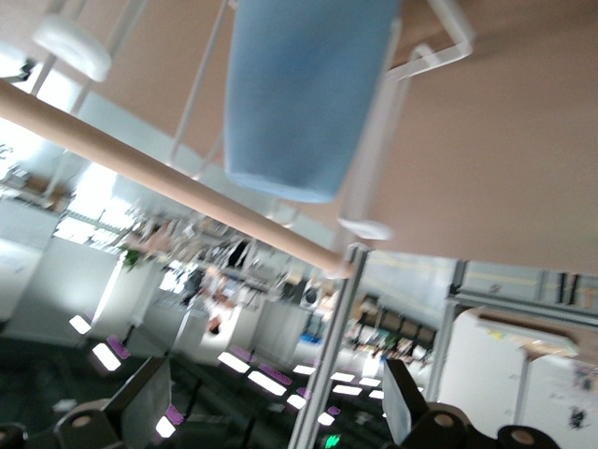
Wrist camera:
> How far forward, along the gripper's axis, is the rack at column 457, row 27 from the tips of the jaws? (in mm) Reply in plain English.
About 86 millimeters.
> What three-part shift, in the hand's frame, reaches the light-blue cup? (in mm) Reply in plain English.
Approximately 12 millimeters right, 121 millimeters up and 2 millimeters forward.
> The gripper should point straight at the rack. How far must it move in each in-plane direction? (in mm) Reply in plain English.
111 millimeters right and 186 millimeters up.
